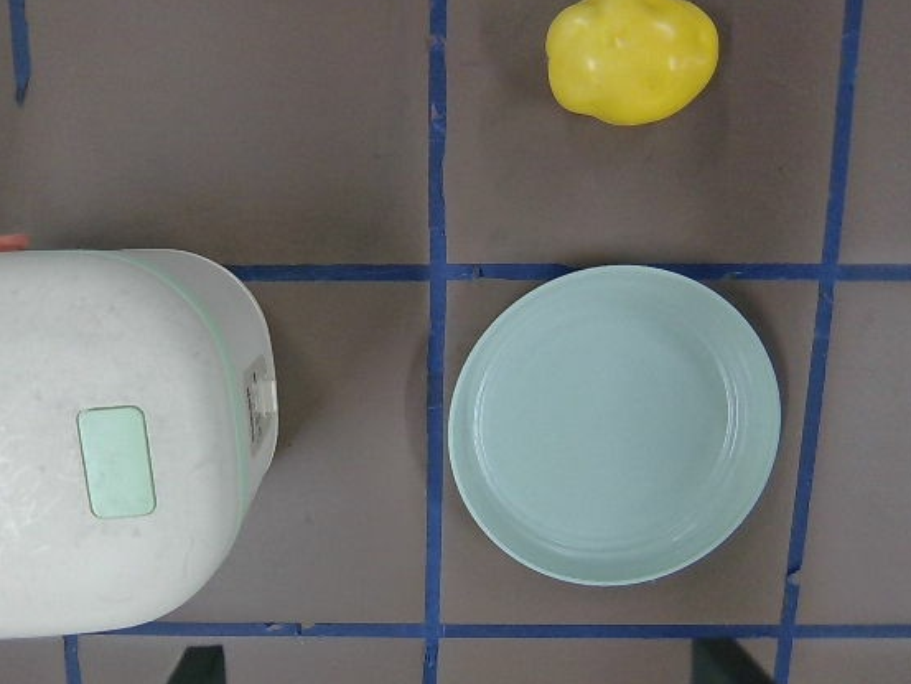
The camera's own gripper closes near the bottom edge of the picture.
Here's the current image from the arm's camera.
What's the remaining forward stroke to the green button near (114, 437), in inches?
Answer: 5.7in.
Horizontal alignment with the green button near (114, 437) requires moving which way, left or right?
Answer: Left.
